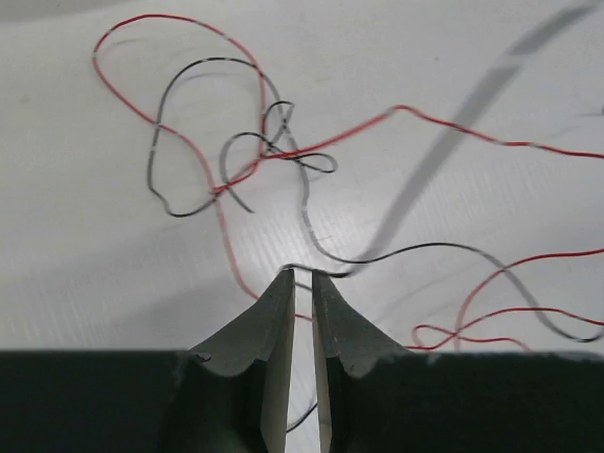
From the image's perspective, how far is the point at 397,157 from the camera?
0.874 feet

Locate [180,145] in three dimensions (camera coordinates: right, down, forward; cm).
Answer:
(-7.0, -4.6, 23.7)

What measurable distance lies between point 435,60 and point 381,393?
28.8 centimetres

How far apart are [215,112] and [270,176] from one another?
0.163ft

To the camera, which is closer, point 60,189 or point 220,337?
point 220,337

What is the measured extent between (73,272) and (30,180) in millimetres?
54

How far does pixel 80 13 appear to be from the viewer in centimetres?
23.4

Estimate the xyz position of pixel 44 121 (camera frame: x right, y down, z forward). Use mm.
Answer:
(-140, -57, 223)

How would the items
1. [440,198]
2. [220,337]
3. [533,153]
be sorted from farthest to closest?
[533,153] > [440,198] > [220,337]

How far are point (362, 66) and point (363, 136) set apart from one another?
4.7cm

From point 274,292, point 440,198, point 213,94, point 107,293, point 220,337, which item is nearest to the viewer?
point 220,337

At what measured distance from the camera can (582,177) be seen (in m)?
0.297

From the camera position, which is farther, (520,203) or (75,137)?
(520,203)

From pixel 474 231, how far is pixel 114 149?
0.751 ft

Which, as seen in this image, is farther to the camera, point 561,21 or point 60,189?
point 561,21

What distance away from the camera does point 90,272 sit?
0.219 meters

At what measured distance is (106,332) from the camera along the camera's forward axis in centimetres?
21.7

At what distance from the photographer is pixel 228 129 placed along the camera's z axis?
245 millimetres

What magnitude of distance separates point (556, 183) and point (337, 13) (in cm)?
19.5

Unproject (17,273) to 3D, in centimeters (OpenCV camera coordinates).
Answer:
(-14.7, 2.4, 21.2)

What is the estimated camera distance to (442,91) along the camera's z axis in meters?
0.279

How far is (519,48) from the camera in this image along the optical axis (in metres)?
0.298

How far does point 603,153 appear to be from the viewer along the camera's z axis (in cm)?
30.4
